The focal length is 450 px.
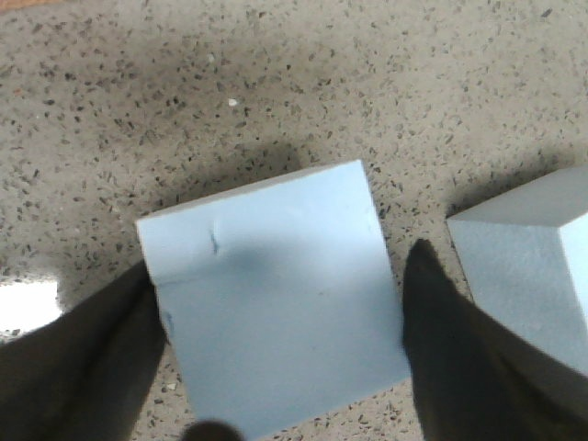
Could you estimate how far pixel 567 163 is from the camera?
20.1cm

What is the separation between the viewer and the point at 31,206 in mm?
150

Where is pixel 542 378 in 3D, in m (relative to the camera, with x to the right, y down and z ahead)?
(0.038, 0.027, 0.069)

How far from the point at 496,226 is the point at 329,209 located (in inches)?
2.93

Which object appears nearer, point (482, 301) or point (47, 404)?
point (47, 404)

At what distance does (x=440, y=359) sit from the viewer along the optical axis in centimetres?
9.4

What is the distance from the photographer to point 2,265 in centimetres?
14.8

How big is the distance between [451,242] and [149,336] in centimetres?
13.0

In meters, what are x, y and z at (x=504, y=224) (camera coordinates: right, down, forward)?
(0.070, 0.008, 0.152)

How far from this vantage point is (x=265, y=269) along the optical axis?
10.9cm

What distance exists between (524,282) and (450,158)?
0.059m

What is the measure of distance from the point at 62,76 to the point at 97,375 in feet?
0.363

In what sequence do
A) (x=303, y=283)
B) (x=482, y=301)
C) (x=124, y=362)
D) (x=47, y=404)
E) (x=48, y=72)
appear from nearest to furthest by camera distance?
1. (x=47, y=404)
2. (x=124, y=362)
3. (x=303, y=283)
4. (x=48, y=72)
5. (x=482, y=301)

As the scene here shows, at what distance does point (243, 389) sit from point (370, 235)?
48 mm

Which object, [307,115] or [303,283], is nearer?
[303,283]

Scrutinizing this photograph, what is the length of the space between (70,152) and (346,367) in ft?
0.371

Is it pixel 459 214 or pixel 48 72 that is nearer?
pixel 48 72

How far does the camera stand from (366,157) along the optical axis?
0.178m

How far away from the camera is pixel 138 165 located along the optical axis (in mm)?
158

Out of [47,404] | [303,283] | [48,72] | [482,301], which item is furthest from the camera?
[482,301]

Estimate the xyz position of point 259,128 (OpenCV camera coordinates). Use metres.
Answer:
(-0.013, -0.027, 0.168)

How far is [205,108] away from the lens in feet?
0.535

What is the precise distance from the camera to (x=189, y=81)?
0.531 feet
